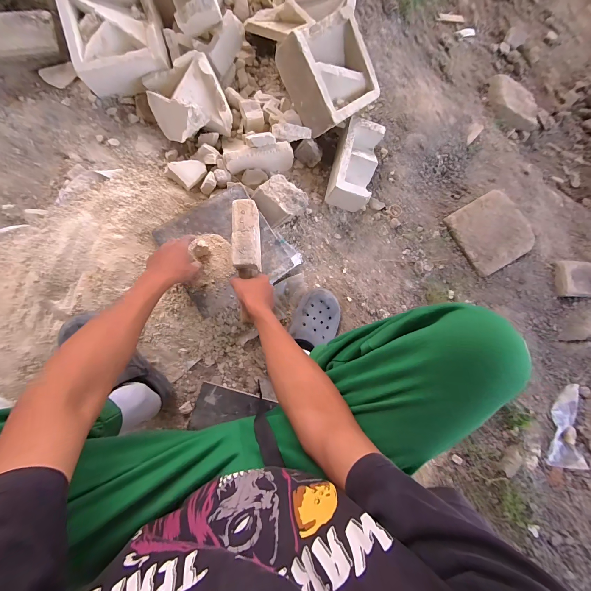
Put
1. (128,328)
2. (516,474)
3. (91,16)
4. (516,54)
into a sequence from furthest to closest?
(516,54) > (516,474) > (91,16) > (128,328)

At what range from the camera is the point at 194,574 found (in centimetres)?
20.5

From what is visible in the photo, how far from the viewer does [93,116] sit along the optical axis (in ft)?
2.248

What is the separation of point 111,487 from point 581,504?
117.3 cm

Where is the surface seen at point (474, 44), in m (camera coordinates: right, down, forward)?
(0.726, -1.020, 1.098)

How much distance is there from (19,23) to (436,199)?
43.89 inches

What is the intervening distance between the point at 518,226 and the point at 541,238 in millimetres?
126

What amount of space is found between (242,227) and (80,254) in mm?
363

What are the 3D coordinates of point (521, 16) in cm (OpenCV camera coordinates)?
(94.7, -116.8, 113.3)

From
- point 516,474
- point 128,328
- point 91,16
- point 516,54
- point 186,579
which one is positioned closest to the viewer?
point 186,579

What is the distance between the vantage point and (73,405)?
0.271 m

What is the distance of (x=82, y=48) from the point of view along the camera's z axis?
615 millimetres

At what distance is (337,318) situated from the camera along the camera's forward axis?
0.677m

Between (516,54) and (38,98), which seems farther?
(516,54)

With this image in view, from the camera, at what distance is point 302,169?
769 millimetres

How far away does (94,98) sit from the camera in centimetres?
67.8

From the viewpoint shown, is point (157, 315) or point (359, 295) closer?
point (157, 315)

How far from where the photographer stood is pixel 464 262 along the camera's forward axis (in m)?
0.758

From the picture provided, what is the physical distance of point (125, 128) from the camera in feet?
2.289

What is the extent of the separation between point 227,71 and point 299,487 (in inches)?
36.75

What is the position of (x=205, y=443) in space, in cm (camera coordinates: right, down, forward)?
(-12.9, 21.3, 39.0)

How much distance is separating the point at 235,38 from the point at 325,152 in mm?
348

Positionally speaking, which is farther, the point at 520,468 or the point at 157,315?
the point at 520,468
